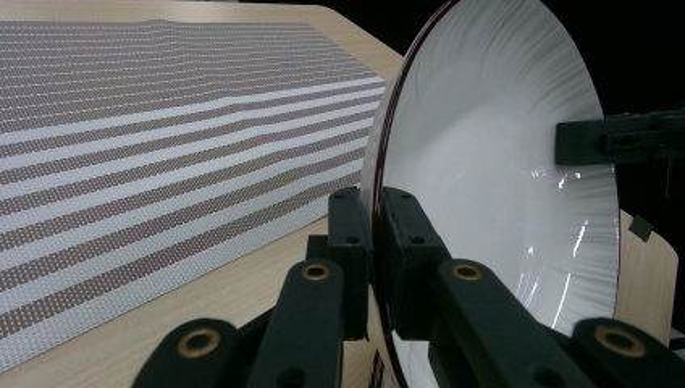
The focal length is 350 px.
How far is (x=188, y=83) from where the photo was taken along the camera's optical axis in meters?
0.317

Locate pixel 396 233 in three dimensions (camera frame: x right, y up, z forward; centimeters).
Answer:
(1.2, -0.9, 8.1)

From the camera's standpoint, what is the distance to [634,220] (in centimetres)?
39.7

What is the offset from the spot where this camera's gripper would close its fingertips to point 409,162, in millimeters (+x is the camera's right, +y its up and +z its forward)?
(18, 21, 33)

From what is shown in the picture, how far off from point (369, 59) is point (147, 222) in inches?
15.29

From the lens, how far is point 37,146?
22.0cm

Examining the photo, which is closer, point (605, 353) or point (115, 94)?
point (605, 353)

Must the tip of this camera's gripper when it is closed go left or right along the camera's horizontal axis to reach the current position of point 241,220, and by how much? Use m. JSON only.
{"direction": "left", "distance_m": 0.076}

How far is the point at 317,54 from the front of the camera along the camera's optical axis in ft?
1.484

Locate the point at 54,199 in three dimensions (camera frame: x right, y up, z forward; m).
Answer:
(-0.164, -0.003, 0.198)

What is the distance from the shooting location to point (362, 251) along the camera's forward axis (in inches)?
3.02

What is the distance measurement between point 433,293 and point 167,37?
39.8cm

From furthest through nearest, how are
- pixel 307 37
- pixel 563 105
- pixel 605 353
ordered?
1. pixel 307 37
2. pixel 563 105
3. pixel 605 353

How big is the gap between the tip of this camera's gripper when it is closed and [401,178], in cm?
3.5

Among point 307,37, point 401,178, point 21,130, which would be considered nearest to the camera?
point 401,178

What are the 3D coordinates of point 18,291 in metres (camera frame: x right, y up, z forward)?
(-0.150, -0.045, 0.161)

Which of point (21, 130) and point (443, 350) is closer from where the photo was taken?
point (443, 350)

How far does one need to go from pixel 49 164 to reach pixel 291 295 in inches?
9.05

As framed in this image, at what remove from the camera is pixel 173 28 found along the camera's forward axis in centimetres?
38.2

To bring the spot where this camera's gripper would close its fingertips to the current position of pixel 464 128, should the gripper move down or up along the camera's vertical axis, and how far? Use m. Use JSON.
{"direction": "up", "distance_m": 0.039}

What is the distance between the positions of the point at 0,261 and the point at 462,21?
234mm

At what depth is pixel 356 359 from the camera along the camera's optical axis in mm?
190

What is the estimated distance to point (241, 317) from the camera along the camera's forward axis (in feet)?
0.610

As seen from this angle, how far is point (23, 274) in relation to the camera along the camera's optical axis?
0.547 ft

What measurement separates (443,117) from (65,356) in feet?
0.642

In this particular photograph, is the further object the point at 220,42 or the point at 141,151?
the point at 220,42

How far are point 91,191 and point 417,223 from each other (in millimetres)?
210
